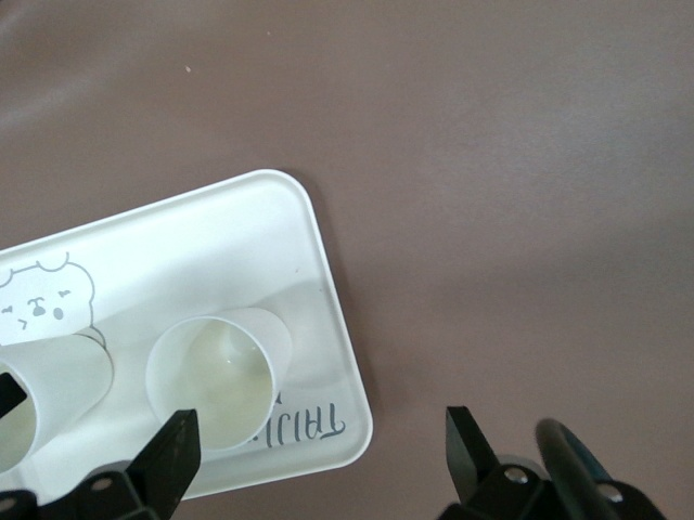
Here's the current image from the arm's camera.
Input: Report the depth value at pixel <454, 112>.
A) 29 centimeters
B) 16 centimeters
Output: A)
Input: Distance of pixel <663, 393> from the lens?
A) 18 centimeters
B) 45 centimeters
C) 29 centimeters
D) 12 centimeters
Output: C)
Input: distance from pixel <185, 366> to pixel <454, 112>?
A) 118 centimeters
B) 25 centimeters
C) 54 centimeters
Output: B)
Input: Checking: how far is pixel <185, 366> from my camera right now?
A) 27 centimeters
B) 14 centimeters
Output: A)
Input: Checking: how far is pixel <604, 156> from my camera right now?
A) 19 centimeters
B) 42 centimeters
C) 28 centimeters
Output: C)
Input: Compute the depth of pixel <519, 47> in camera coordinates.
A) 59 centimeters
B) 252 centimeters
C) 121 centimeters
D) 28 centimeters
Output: D)
